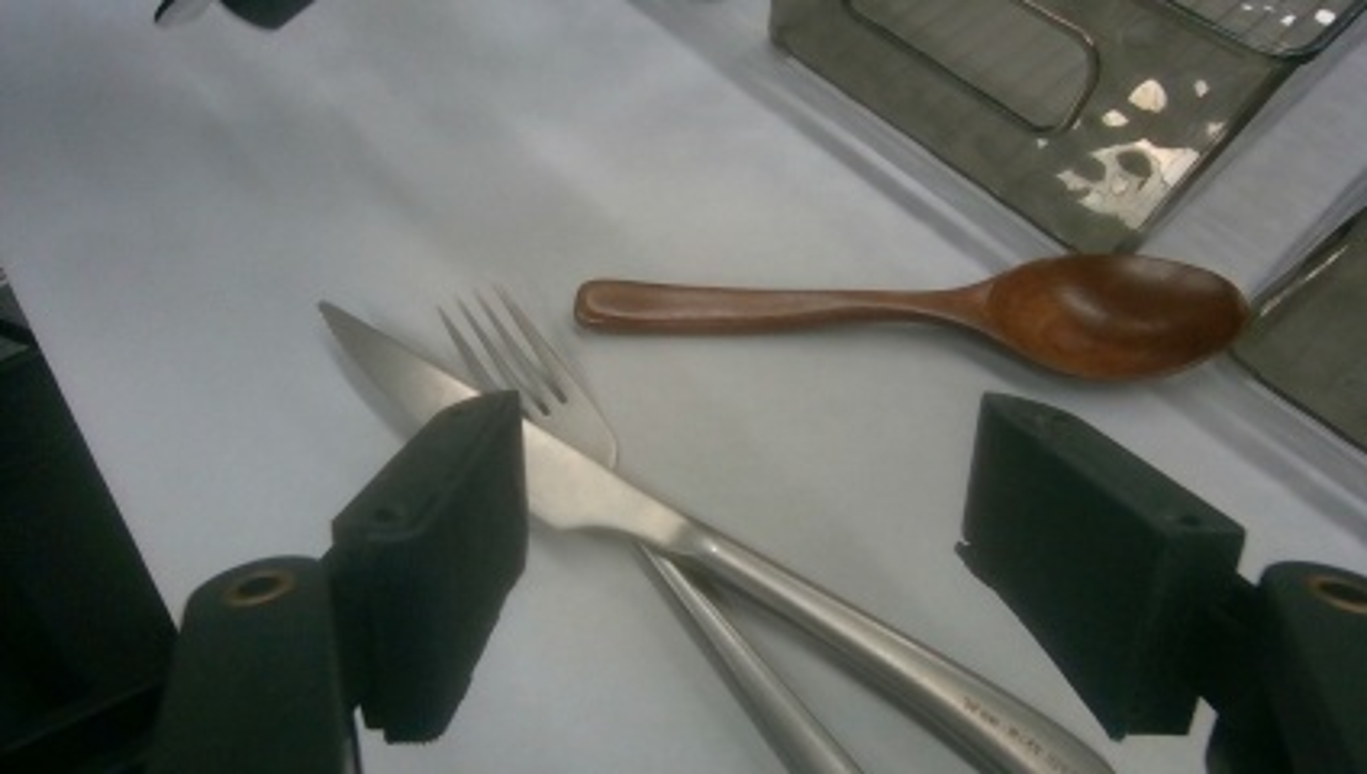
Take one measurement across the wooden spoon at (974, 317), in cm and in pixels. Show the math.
Real size ~ 18.0 cm
Opposite edges: (578, 317), (1246, 317)
Size in the image = 1246 - 578 = 668 px
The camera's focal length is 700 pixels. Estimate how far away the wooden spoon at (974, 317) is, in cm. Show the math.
Distance from the camera = focal length * real size / size in the image = 700 * 18.0 / 668 = 18.9 cm
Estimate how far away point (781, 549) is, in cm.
17.9
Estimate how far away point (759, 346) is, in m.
0.21
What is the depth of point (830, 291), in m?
0.20
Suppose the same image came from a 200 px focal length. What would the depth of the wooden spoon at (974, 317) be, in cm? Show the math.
Distance from the camera = focal length * real size / size in the image = 200 * 18.0 / 668 = 5.4 cm
